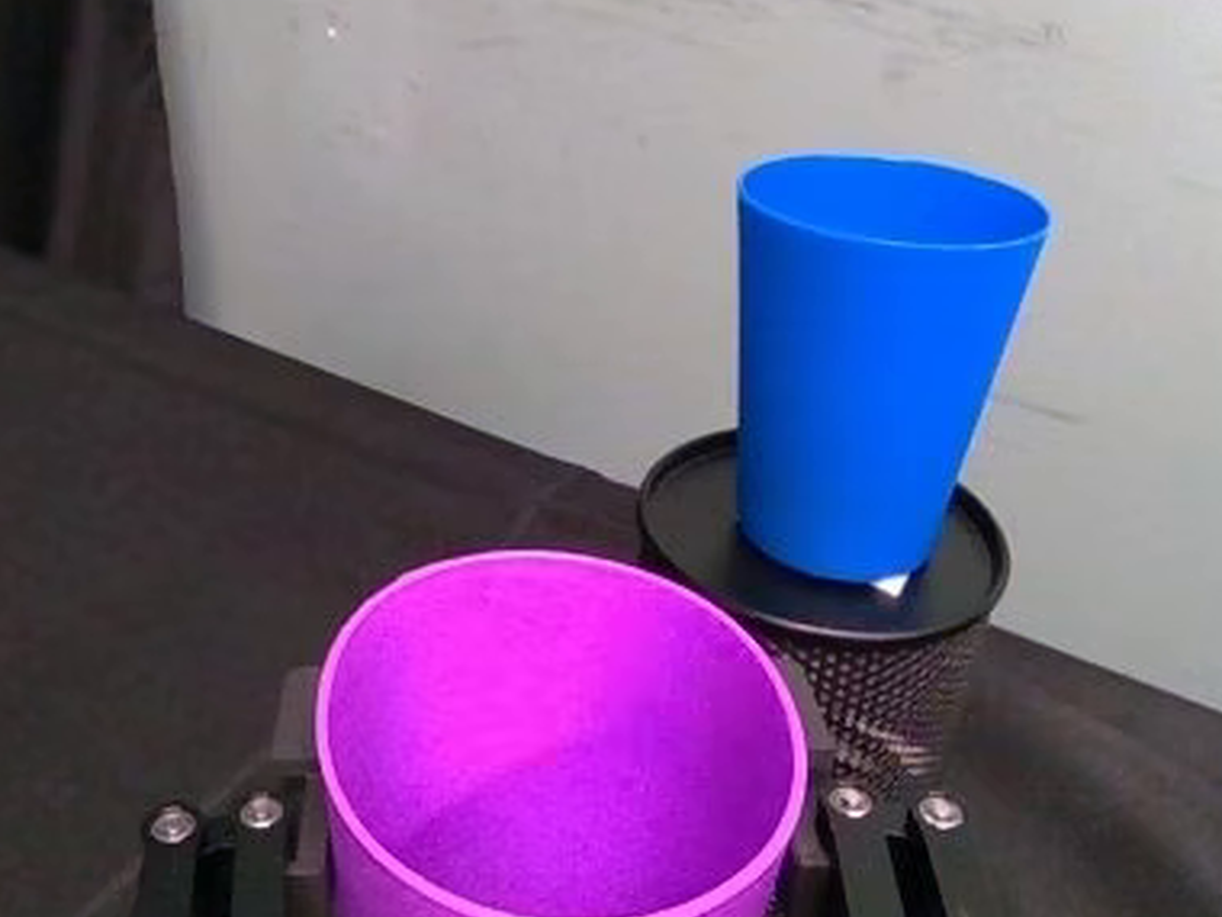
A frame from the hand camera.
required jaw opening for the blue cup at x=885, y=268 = 5.1 cm.
